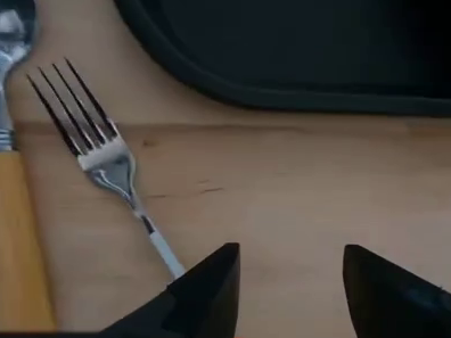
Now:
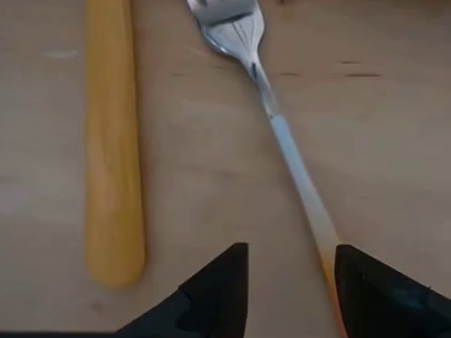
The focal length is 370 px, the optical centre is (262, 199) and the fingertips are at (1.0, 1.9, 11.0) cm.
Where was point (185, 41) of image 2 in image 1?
[71, 181]
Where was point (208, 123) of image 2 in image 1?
[99, 241]
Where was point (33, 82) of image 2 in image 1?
out of view
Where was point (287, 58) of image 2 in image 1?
[156, 184]
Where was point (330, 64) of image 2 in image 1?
[191, 184]
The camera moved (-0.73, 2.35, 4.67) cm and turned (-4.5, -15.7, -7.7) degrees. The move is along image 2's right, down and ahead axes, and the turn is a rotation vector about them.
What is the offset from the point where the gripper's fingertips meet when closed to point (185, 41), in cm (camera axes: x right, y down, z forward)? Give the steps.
Same point in image 1: (71, 181)
Lens distortion: small
Corrected for the turn = (71, 181) rotated by (4.5, 15.7, 7.7) degrees = (190, 138)
Parallax in y = 138 - 41 = 97 px
Pixels from centre = 138 - 199 = -61 px
Depth = (focal length · move down - pixels from centre · move ahead) / parallax = (370 · 2.35 - (-61) · 4.67) / 97 = (869.5 - (-284.87)) / 97 = 1154.37 / 97 = 11.9 cm
Right of the camera = (x - centre x) · depth / focal length = (185 - 262) · 11.9 / 370 = -2.5 cm
Down from the camera = (y - centre y) · depth / focal length = (41 - 199) · 11.9 / 370 = -5.1 cm
Offset = (right, down, depth) - fingertips = (-2.5, -5.1, 11.9) - (1.0, 1.9, 11.0) = (-3.5, -7.0, 0.9) cm
Between the fingers? no
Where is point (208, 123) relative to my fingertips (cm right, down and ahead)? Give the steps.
Same point in image 1: (99, 241)
Lens distortion: small
Corrected for the turn = (99, 241) rotated by (4.5, 15.7, 7.7) degrees = (208, 196)
Parallax in y = 196 - 123 = 73 px
Pixels from centre = 196 - 199 = -3 px
Depth = (focal length · move down - pixels from centre · move ahead) / parallax = (370 · 2.35 - (-3) · 4.67) / 73 = (869.5 - (-14.01)) / 73 = 883.51 / 73 = 12.1 cm
Right of the camera = (x - centre x) · depth / focal length = (208 - 262) · 12.1 / 370 = -1.8 cm
Down from the camera = (y - centre y) · depth / focal length = (123 - 199) · 12.1 / 370 = -2.5 cm
Offset = (right, down, depth) - fingertips = (-1.8, -2.5, 12.1) - (1.0, 1.9, 11.0) = (-2.8, -4.4, 1.1) cm
Between the fingers? no
